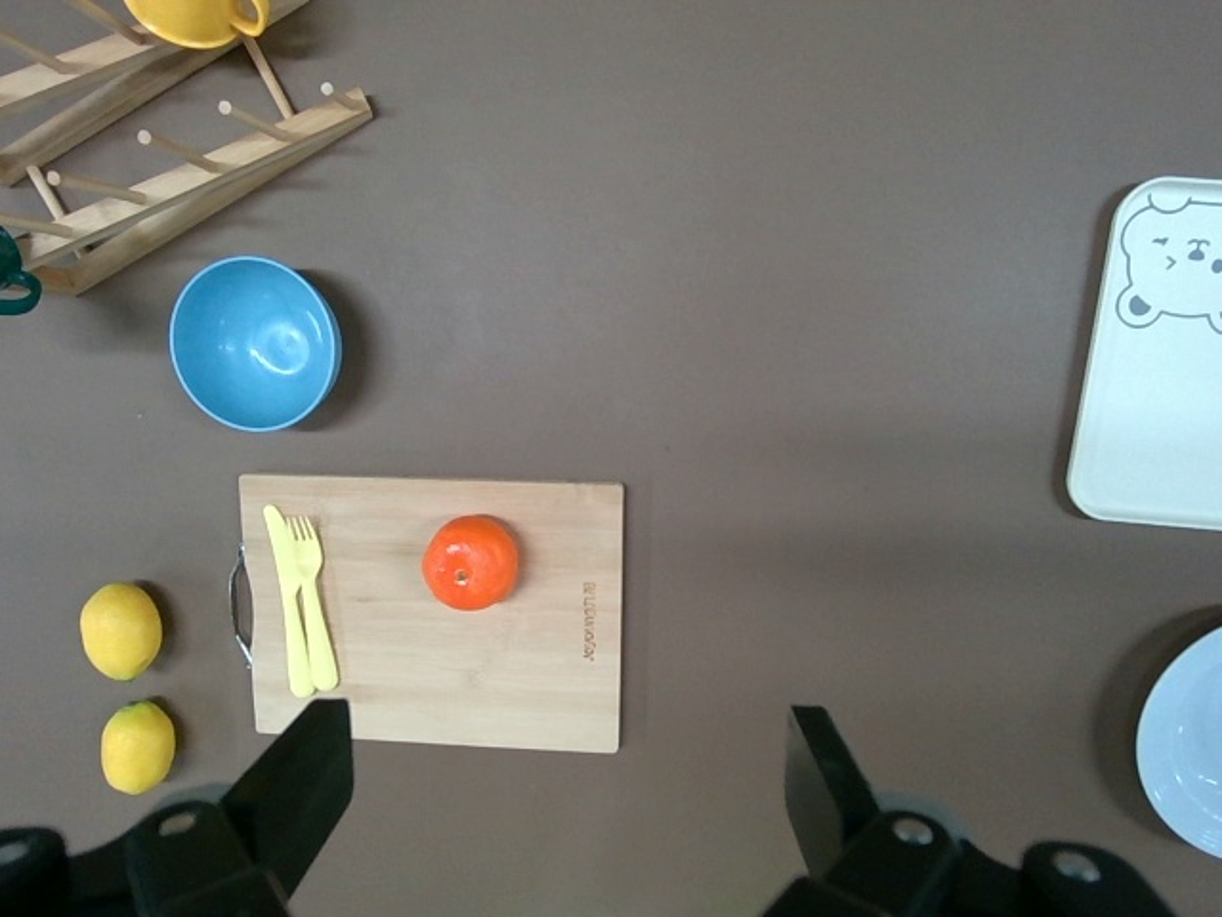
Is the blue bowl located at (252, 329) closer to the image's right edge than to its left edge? No.
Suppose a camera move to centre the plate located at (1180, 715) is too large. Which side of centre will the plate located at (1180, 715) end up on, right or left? Left.
